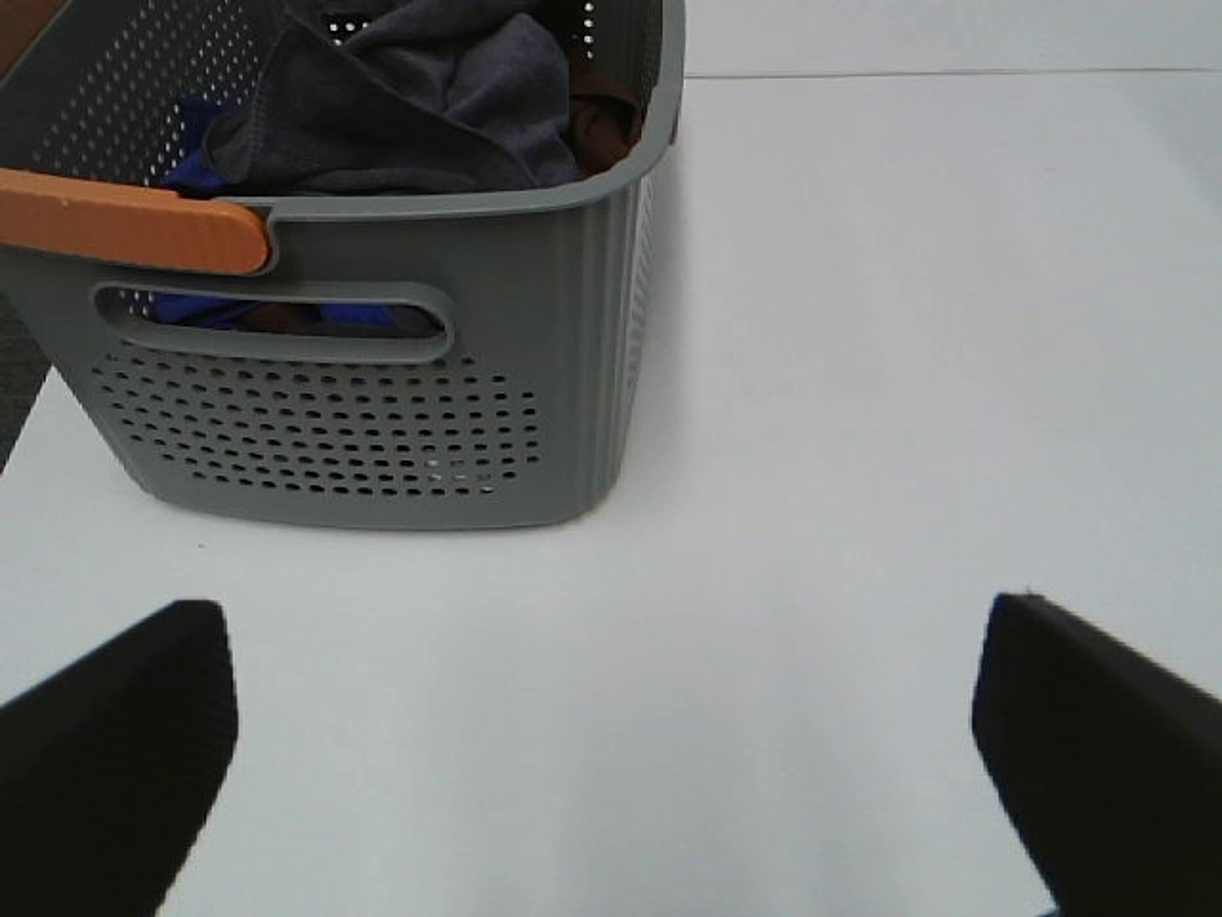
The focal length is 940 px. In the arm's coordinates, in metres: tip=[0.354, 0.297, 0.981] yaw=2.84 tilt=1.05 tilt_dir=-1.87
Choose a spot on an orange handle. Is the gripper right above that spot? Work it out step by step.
Orange handle: at (125, 220)
Spot straight below the gripper: below the picture
Gap right in the picture ≈ -0.141 m
Gap up in the picture ≈ 0.171 m
Picture right, in the arm's axes = (cos(yaw), sin(yaw)) = (cos(2.84), sin(2.84)) = (-0.955, 0.297)
Picture up, in the arm's axes = (-sin(yaw), cos(yaw)) = (-0.297, -0.955)
Move = gap right × picture right + gap up × picture up = -0.141 × (-0.955, 0.297) + 0.171 × (-0.297, -0.955) = (0.084, -0.205) m
New position = tip + move = (0.354, 0.297) + (0.084, -0.205) = (0.438, 0.092) m
Distance to move = √(0.084² + (-0.205)²) = 0.222 m
Lined up (within 0.02 m)? 0.222 ≥ 0.02, so no
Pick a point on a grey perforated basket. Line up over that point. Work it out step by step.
Grey perforated basket: at (382, 421)
Spot straight below the gripper: below the picture
Gap right in the picture ≈ -0.083 m
Gap up in the picture ≈ 0.176 m
Picture right, in the arm's axes = (cos(yaw), sin(yaw)) = (cos(2.84), sin(2.84)) = (-0.955, 0.297)
Picture up, in the arm's axes = (-sin(yaw), cos(yaw)) = (-0.297, -0.955)
Move = gap right × picture right + gap up × picture up = -0.083 × (-0.955, 0.297) + 0.176 × (-0.297, -0.955) = (0.027, -0.193) m
New position = tip + move = (0.354, 0.297) + (0.027, -0.193) = (0.381, 0.104) m
Distance to move = √(0.027² + (-0.193)²) = 0.195 m
Lined up already (within 0.02 m)? 0.195 ≥ 0.02, so no
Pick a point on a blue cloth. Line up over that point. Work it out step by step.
Blue cloth: at (191, 172)
Spot straight below the gripper: below the picture
Gap right in the picture ≈ -0.205 m
Gap up in the picture ≈ 0.344 m
Picture right, in the arm's axes = (cos(yaw), sin(yaw)) = (cos(2.84), sin(2.84)) = (-0.955, 0.297)
Picture up, in the arm's axes = (-sin(yaw), cos(yaw)) = (-0.297, -0.955)
Move = gap right × picture right + gap up × picture up = -0.205 × (-0.955, 0.297) + 0.344 × (-0.297, -0.955) = (0.094, -0.389) m
New position = tip + move = (0.354, 0.297) + (0.094, -0.389) = (0.448, -0.092) m
Distance to move = √(0.094² + (-0.389)²) = 0.400 m
Lined up already (within 0.02 m)? 0.400 ≥ 0.02, so no
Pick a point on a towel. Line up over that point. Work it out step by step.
Towel: at (411, 106)
Spot straight below the gripper: below the picture
Gap right in the picture ≈ -0.085 m
Gap up in the picture ≈ 0.320 m
Picture right, in the arm's axes = (cos(yaw), sin(yaw)) = (cos(2.84), sin(2.84)) = (-0.955, 0.297)
Picture up, in the arm's axes = (-sin(yaw), cos(yaw)) = (-0.297, -0.955)
Move = gap right × picture right + gap up × picture up = -0.085 × (-0.955, 0.297) + 0.320 × (-0.297, -0.955) = (-0.014, -0.331) m
New position = tip + move = (0.354, 0.297) + (-0.014, -0.331) = (0.340, -0.034) m
Distance to move = √((-0.014)² + (-0.331)²) = 0.331 m
Lined up already (within 0.02 m)? 0.331 ≥ 0.02, so no
